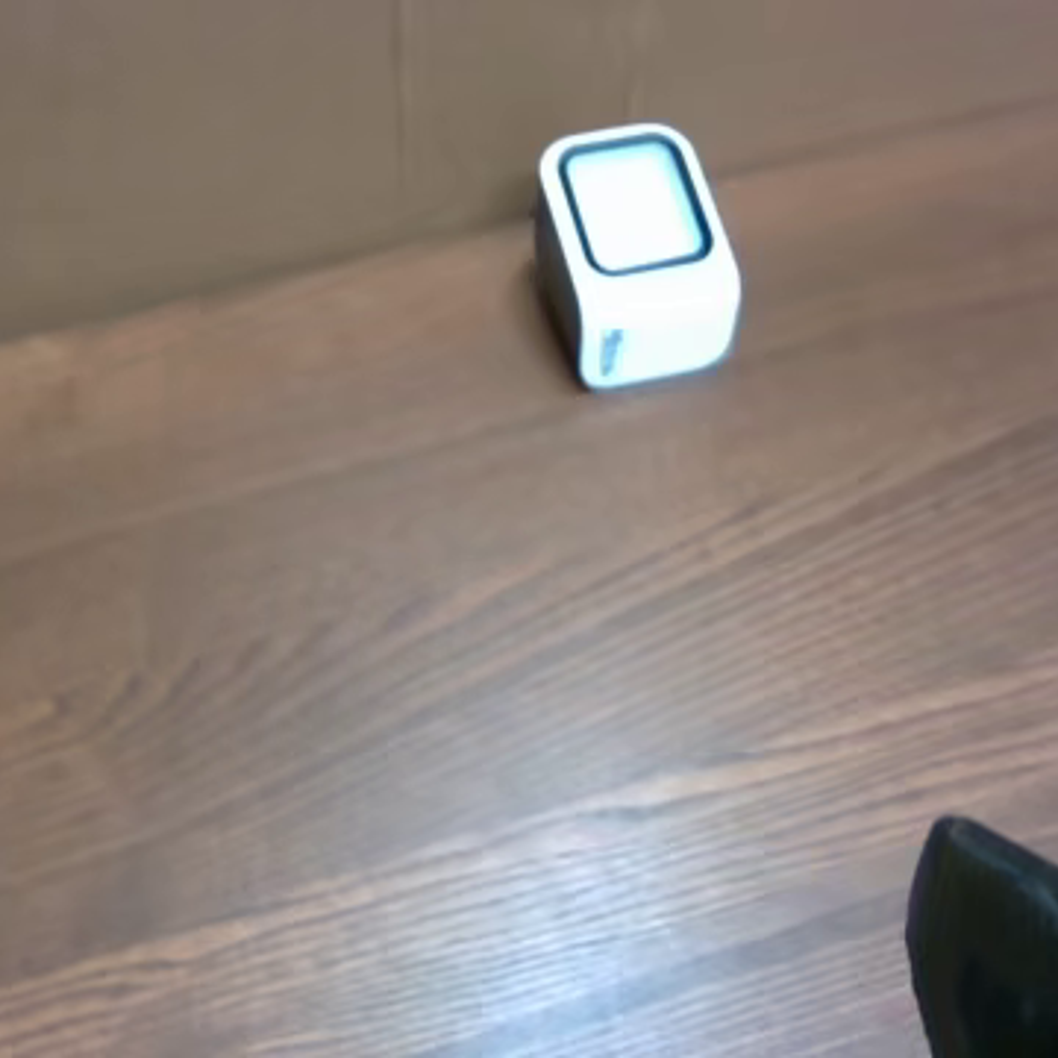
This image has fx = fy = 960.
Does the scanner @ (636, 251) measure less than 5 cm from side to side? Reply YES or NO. NO
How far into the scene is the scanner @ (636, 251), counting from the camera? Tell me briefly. The z-distance from the camera to the scanner @ (636, 251) is 51.1 cm.
